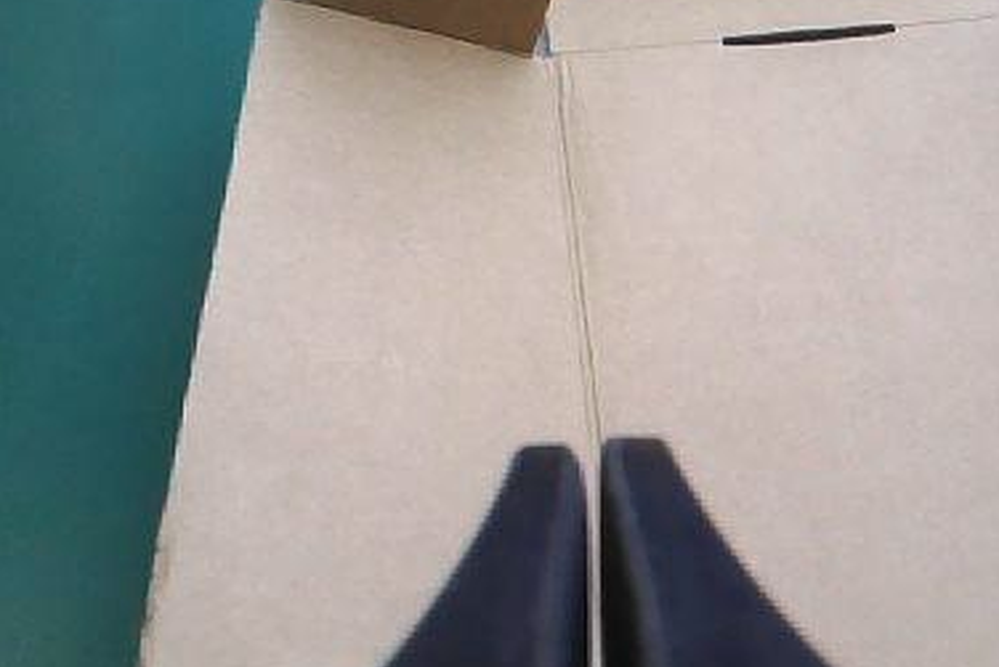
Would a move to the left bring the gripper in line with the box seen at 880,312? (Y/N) N.
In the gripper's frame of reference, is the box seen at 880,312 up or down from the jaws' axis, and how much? Down: 7.3 cm.
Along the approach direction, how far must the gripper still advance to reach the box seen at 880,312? Around 19.7 cm.
